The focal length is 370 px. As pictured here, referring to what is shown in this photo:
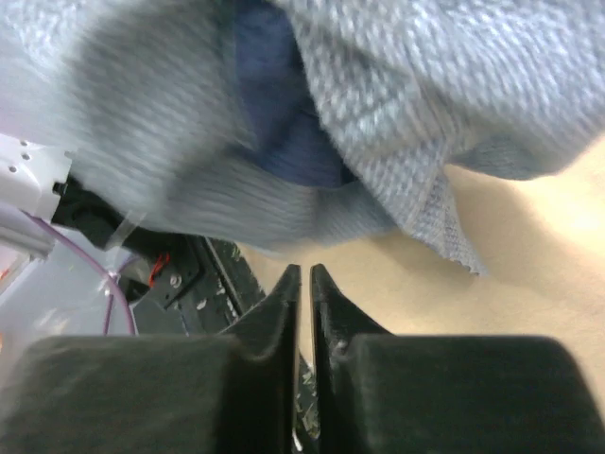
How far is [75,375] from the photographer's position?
0.032 metres

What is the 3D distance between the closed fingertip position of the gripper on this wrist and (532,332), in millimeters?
183

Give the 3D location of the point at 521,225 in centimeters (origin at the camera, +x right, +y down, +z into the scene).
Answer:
(15.8, -0.5, 27.3)

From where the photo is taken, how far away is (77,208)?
0.387 m

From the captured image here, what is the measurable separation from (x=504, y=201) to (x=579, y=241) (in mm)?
58

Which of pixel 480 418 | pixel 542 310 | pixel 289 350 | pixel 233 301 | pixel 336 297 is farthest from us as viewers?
pixel 233 301

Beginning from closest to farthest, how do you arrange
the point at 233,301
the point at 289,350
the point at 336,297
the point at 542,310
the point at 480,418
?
the point at 480,418 → the point at 289,350 → the point at 336,297 → the point at 542,310 → the point at 233,301

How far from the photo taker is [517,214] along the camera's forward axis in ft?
0.915

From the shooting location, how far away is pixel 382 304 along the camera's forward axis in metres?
0.309

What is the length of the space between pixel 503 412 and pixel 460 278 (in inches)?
10.69

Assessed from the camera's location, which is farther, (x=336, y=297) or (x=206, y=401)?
(x=336, y=297)

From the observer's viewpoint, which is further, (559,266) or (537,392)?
(559,266)

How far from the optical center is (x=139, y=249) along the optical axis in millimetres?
471

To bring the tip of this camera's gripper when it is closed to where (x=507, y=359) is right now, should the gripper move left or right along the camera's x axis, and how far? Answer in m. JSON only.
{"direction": "right", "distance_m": 0.019}

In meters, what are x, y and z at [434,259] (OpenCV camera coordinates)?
(0.102, 0.022, 0.300)

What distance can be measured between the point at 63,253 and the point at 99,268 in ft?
0.537

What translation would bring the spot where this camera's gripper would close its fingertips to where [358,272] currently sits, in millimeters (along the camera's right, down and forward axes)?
(46, 21, 183)

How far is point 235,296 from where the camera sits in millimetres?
405

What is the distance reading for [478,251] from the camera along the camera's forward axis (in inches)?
11.11

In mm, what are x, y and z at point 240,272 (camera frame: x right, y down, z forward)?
(-76, 46, 417)

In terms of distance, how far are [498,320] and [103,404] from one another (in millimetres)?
274

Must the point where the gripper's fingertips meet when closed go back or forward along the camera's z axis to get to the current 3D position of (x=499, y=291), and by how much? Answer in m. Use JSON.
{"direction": "forward", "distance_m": 0.114}

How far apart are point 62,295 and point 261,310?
0.650m

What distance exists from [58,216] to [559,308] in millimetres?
460

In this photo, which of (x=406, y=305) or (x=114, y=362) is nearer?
(x=114, y=362)

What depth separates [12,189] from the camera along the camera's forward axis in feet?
1.166

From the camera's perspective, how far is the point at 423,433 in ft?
0.097
